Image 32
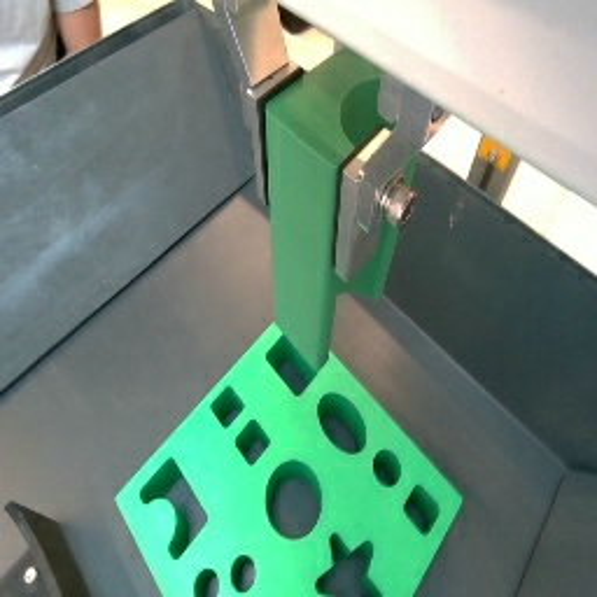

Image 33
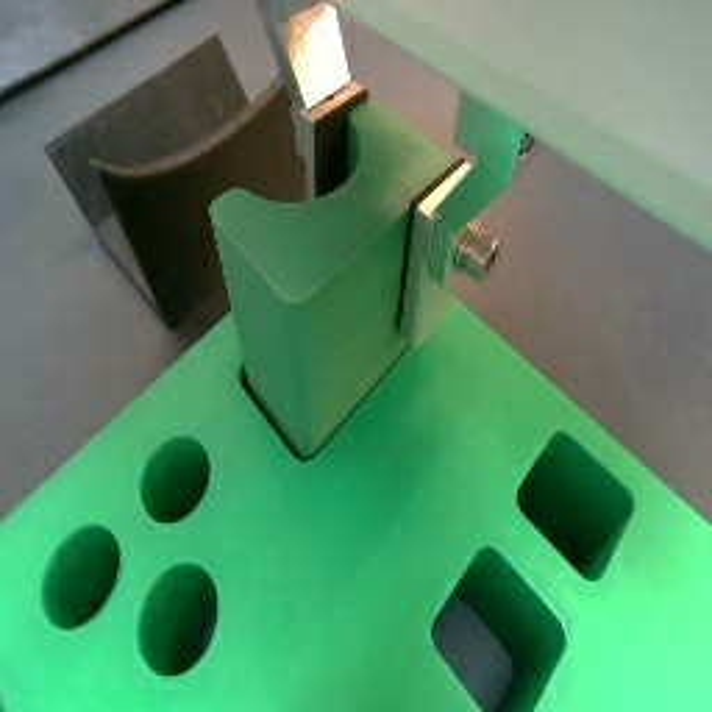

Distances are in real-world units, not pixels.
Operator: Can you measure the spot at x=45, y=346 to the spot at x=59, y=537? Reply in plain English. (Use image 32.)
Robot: The segment joining the spot at x=45, y=346 and the spot at x=59, y=537 has a length of 18.2 centimeters.
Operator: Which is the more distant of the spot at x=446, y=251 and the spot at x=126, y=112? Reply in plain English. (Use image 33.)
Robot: In terms of distance to the camera, between the spot at x=446, y=251 and the spot at x=126, y=112 the larger belongs to the spot at x=126, y=112.
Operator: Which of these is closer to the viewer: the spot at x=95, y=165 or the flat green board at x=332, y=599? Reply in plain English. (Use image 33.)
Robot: Between the spot at x=95, y=165 and the flat green board at x=332, y=599, the lens is nearest to the flat green board at x=332, y=599.
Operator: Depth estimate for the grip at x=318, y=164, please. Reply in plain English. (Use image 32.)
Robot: The distance between the lens and the grip at x=318, y=164 is 11.2 centimeters.
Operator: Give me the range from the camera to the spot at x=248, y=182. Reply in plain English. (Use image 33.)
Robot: The depth at the spot at x=248, y=182 is 22.2 centimeters.
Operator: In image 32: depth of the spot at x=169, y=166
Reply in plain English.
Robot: The z-distance from the camera to the spot at x=169, y=166 is 52.6 centimeters.
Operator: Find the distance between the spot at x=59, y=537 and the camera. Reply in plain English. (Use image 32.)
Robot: The z-distance from the camera to the spot at x=59, y=537 is 35.6 centimeters.
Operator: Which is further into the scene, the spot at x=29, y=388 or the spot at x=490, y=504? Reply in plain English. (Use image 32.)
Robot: Depth comparison of the spot at x=29, y=388 and the spot at x=490, y=504: the farther is the spot at x=29, y=388.
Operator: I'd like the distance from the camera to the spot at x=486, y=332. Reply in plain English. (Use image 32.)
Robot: The spot at x=486, y=332 has a depth from the camera of 39.5 centimeters.
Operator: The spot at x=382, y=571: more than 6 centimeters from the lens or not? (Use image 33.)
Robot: Yes.
